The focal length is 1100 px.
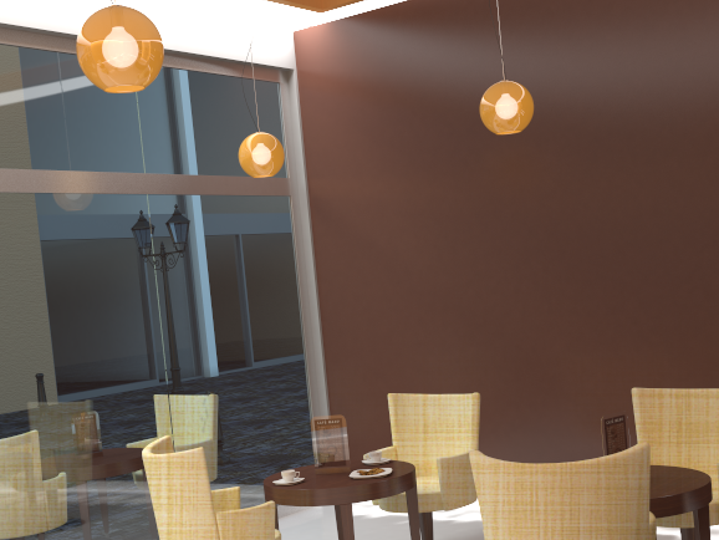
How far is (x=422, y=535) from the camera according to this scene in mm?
6794

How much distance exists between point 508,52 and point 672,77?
4.16ft

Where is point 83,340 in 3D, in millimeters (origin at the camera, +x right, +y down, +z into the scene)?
(-1773, 454, 7092)

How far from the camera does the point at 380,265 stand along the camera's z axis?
858 centimetres

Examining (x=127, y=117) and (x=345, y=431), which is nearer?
(x=345, y=431)

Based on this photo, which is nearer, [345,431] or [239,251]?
[345,431]

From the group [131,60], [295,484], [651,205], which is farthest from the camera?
[651,205]

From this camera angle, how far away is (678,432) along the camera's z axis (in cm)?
616

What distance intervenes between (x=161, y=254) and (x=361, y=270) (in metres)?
1.71

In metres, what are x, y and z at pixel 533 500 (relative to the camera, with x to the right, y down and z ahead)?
(0.68, 0.91, 4.28)

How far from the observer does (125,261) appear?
7437 mm

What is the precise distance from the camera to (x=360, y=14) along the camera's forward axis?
28.1 ft

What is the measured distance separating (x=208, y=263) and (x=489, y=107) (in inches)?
112

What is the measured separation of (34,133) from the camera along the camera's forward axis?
694 cm

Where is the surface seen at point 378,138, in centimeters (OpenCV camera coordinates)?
(15, -100, 853)

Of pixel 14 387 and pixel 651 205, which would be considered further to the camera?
pixel 651 205

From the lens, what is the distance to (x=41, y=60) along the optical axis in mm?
7044

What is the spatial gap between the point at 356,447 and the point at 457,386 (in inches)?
43.6

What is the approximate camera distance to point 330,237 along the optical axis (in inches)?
349

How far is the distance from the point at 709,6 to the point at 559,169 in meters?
1.43

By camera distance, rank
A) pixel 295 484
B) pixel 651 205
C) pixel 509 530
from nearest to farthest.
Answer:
pixel 509 530
pixel 295 484
pixel 651 205

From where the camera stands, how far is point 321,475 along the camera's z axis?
20.5ft

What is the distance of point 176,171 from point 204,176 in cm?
28
